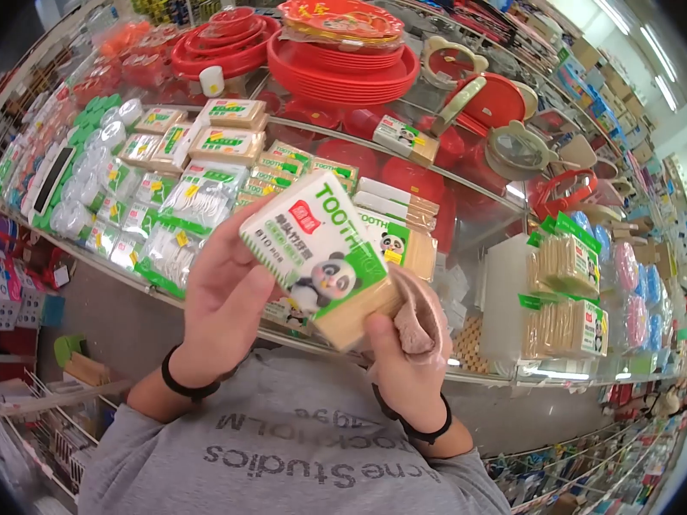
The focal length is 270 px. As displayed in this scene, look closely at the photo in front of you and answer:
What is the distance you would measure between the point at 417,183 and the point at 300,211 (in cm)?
68.4

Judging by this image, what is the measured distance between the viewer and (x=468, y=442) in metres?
0.30

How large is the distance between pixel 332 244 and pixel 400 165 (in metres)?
0.65

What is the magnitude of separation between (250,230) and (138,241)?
1.139ft

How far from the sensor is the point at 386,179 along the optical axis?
0.75 m

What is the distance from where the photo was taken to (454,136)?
834mm

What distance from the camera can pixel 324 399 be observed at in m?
0.32

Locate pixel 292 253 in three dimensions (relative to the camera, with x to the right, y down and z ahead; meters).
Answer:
(-0.031, -0.003, 0.160)

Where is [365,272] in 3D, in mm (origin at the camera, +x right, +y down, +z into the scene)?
(15, 10, 179)

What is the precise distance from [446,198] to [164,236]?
75.2 cm

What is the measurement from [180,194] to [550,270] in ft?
1.91

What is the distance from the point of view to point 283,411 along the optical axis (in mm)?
276

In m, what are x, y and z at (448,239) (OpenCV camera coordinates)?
(0.327, -0.059, 0.784)

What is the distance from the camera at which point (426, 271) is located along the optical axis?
342mm

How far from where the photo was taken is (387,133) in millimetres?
482

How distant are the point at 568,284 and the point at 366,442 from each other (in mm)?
342

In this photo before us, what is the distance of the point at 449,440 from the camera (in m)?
0.29

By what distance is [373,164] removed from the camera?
30.23 inches
